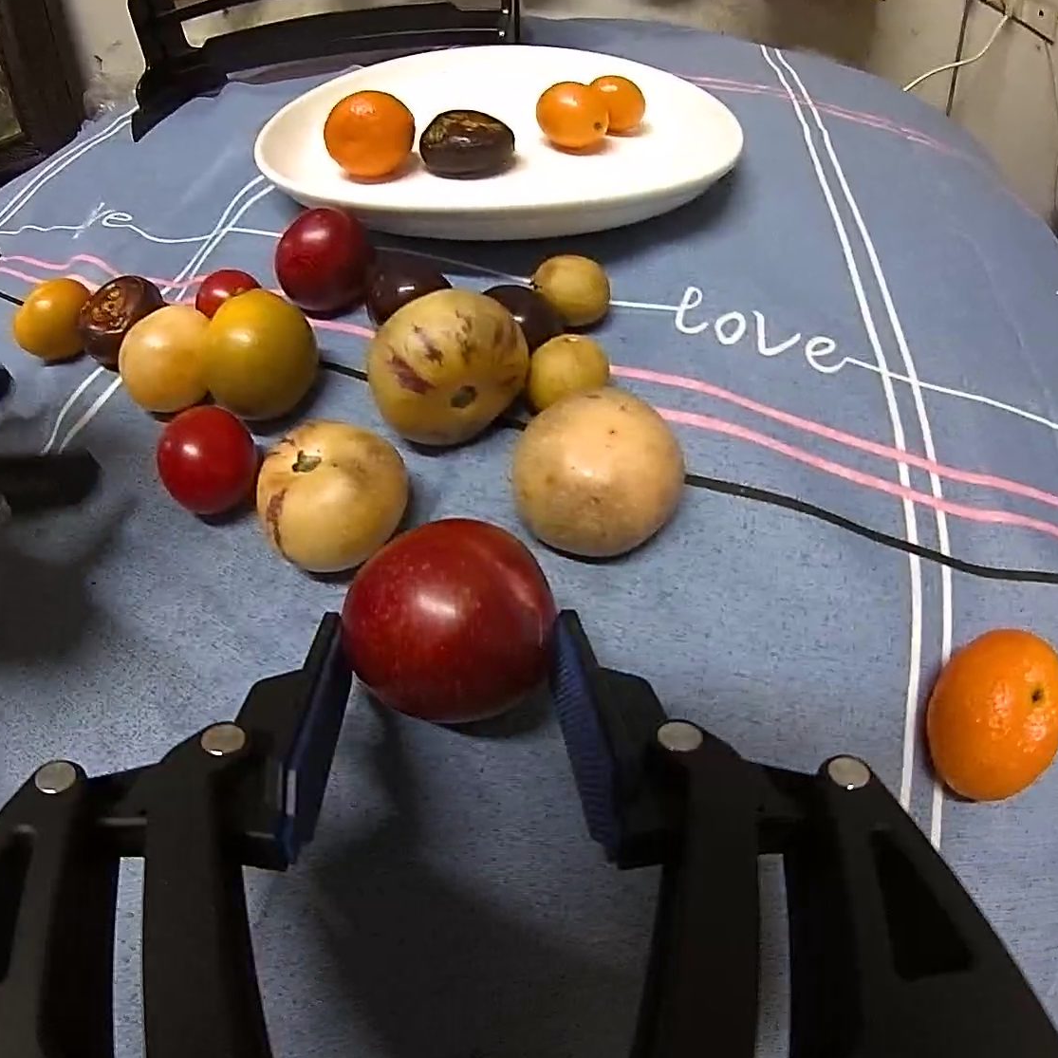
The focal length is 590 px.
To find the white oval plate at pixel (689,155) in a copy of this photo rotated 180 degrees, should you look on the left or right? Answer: left
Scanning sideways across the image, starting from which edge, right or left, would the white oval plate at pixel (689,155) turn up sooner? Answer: right
